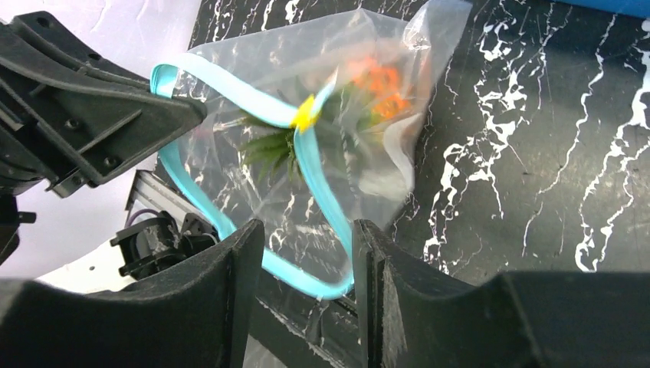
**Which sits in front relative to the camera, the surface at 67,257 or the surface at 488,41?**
the surface at 488,41

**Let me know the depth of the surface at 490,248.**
approximately 32.7 centimetres

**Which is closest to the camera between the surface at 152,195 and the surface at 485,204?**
the surface at 485,204

